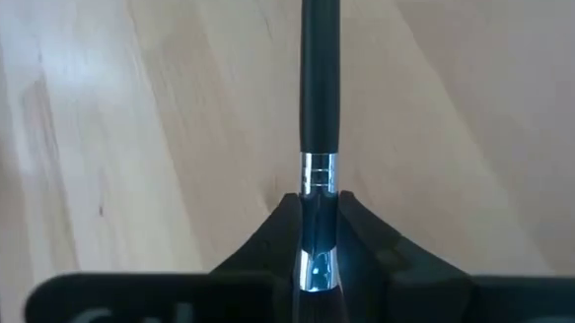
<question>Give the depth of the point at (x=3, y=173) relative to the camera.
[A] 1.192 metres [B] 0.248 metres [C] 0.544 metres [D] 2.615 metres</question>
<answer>[B]</answer>
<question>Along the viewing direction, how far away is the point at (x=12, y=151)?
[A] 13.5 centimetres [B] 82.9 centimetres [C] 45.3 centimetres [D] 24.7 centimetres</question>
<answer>[D]</answer>
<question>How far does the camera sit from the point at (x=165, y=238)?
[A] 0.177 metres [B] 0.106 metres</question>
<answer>[A]</answer>
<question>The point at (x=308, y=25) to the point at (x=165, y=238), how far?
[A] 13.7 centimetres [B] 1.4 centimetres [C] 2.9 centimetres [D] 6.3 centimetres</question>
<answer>[A]</answer>
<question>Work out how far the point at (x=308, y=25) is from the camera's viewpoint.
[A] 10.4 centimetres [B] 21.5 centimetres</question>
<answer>[A]</answer>
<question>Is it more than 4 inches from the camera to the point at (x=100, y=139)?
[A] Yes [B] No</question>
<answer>[A]</answer>
